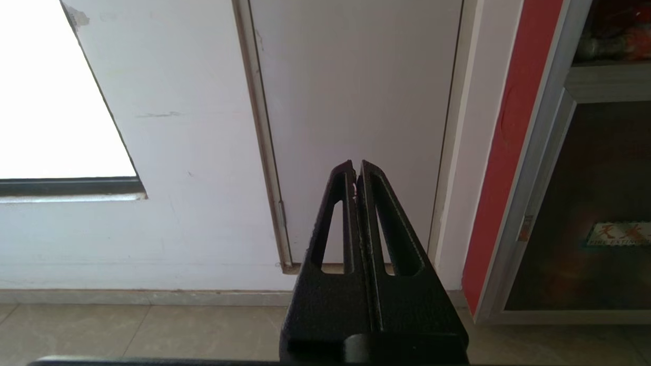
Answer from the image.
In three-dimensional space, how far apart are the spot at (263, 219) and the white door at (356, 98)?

20.5 in

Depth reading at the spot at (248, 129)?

38.8 in

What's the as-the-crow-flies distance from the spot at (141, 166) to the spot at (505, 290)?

46.4 in

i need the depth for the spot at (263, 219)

46.2 in

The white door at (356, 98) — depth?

37.1 in

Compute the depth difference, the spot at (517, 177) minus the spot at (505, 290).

-8.0 in

